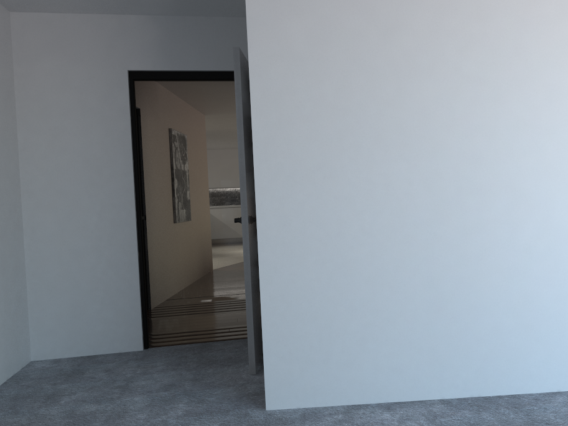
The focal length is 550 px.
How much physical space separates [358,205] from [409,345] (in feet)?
2.55

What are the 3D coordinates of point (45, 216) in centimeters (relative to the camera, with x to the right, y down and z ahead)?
(-171, 3, 419)

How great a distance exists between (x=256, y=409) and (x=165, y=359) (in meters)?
1.29

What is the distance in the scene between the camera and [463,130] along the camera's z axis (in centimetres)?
275

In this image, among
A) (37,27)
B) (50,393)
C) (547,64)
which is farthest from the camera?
(37,27)

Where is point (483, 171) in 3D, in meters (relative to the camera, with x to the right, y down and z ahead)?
(1.03, -0.22, 2.75)

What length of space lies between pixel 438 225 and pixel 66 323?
287 centimetres

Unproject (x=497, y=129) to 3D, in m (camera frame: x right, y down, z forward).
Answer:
(1.11, -0.44, 2.73)

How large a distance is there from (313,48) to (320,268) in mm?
1124

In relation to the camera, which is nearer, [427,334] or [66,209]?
[427,334]

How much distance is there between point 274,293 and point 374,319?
53 cm

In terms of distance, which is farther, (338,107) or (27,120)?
(27,120)

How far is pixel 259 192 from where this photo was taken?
283 centimetres

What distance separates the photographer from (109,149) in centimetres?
422

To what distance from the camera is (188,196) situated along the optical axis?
25.0 ft

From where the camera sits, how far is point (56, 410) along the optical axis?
123 inches

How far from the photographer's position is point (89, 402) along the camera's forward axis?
3.21 meters

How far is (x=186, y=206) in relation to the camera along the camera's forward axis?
7.49 meters

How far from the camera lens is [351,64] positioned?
2780 millimetres

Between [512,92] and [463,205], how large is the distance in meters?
0.64

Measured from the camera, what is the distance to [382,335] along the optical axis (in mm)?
2805

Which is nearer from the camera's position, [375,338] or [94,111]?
[375,338]

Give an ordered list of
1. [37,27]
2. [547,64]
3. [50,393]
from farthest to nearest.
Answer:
[37,27] > [50,393] > [547,64]
